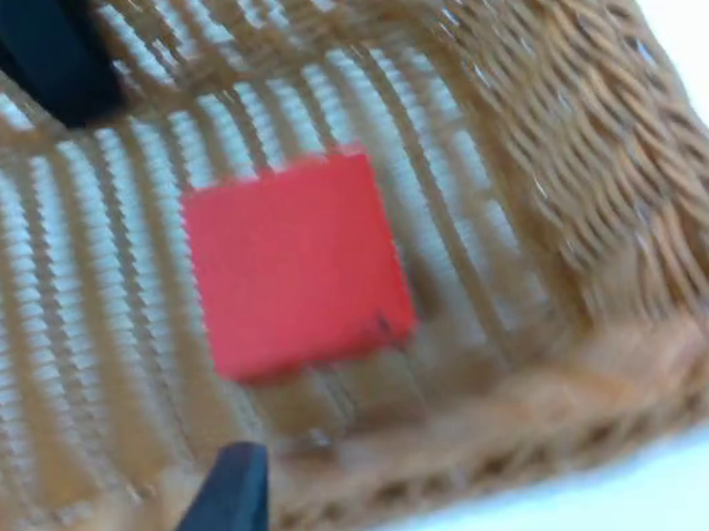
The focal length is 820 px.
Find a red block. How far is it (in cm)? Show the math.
Position in the image: (299, 278)
Endpoints: (199, 290), (393, 241)
Size in pixels = √((393 − 199)² + (290 − 241)²) = 200 px
True size ≈ 5.2 cm
Distance = focal length × true size / size in pixels = 820 × 5.2 / 200 = 21.3 cm
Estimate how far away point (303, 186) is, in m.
0.217
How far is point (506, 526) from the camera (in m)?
0.335
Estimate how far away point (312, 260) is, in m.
0.212
